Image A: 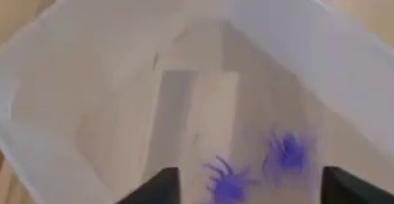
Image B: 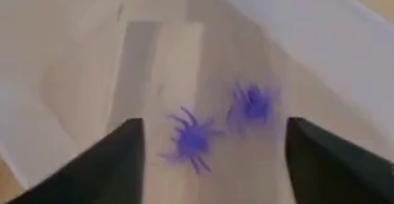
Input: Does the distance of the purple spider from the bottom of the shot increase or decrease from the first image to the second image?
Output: increase
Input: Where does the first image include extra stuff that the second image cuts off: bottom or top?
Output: top
